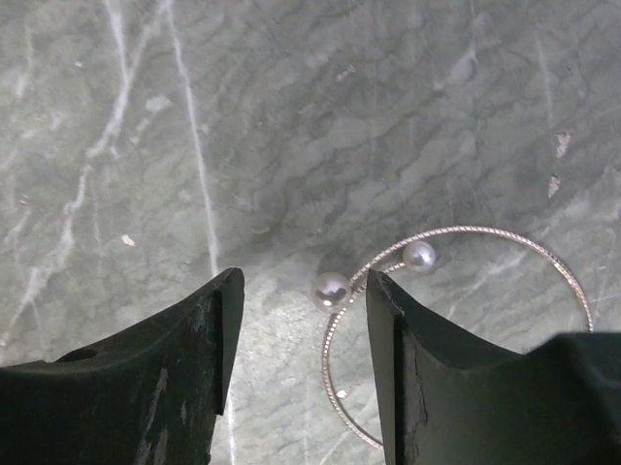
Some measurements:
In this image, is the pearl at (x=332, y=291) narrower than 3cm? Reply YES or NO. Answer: YES
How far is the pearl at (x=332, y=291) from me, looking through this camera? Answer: 0.16m
